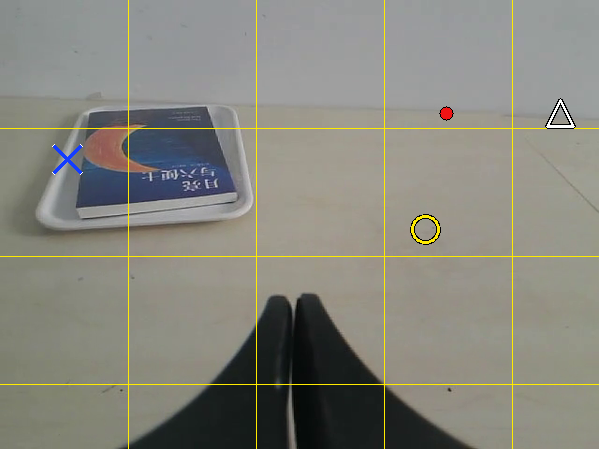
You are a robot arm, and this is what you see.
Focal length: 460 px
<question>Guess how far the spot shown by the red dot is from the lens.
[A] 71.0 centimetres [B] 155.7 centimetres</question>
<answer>[A]</answer>
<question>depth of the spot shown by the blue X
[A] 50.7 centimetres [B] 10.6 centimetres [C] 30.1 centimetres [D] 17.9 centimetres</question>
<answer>[A]</answer>
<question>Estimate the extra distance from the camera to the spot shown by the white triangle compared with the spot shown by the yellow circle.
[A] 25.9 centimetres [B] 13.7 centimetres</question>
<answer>[A]</answer>
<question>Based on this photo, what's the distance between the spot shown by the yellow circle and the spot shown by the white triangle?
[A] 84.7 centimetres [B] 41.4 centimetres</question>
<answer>[B]</answer>
